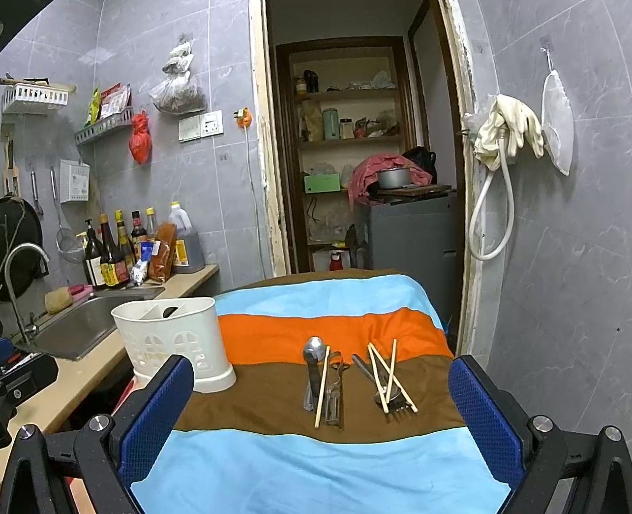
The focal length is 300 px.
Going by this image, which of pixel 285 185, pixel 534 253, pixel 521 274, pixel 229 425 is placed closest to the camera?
pixel 229 425

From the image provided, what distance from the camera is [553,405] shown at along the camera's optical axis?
1.972 ft

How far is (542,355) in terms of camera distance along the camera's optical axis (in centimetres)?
69.8

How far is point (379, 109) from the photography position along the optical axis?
2.13 meters

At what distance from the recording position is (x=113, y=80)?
0.90 m

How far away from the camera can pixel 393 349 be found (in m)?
0.45

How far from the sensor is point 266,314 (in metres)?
0.61

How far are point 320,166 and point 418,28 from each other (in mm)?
1300

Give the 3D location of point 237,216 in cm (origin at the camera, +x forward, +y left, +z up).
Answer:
(103.0, 27.3, 14.1)

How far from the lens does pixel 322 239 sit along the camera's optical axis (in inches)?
92.31

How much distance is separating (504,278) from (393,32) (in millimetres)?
1978

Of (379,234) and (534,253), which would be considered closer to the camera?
(534,253)

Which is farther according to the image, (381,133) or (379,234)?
(381,133)

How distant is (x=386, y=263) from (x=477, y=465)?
1.21 m

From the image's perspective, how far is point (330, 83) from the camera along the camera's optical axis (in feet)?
6.86

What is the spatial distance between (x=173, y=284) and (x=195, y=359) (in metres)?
0.59

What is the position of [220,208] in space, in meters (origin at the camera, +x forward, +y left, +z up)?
(1.024, 0.338, 0.175)

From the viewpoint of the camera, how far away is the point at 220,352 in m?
0.40

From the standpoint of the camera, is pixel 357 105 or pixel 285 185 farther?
pixel 357 105

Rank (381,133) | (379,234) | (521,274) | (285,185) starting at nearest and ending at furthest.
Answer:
(521,274) < (285,185) < (379,234) < (381,133)

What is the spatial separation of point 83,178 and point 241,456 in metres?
1.13

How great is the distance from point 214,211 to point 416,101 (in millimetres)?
1703

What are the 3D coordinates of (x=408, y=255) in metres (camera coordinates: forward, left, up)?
(1.396, -0.442, 0.010)
